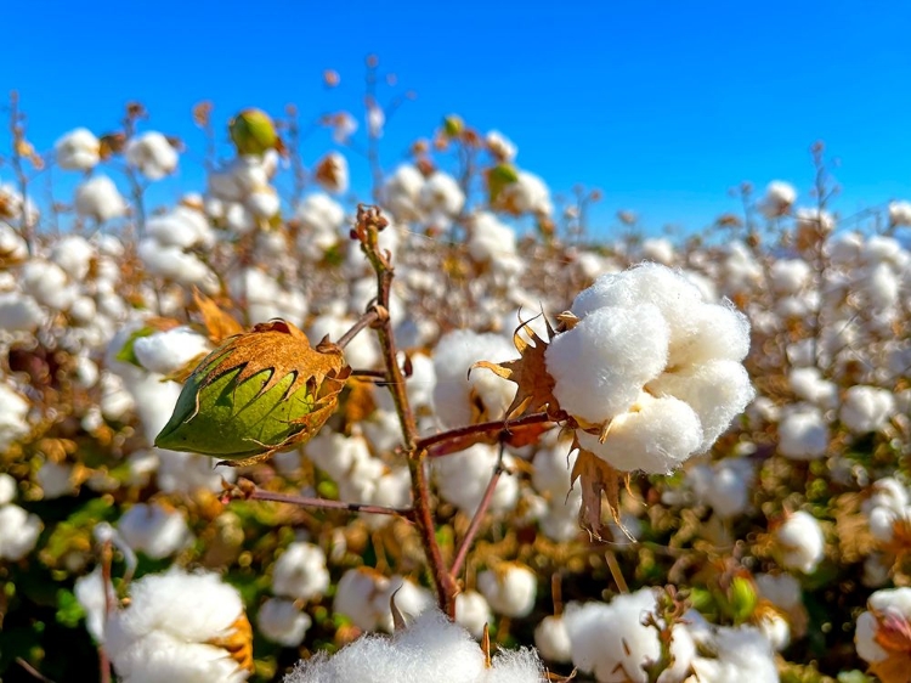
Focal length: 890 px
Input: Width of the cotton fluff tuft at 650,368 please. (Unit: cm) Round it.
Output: 5
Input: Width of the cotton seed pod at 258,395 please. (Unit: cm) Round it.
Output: 3
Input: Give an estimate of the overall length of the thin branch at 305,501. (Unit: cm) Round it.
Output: 5
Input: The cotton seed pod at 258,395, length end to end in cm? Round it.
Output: 5
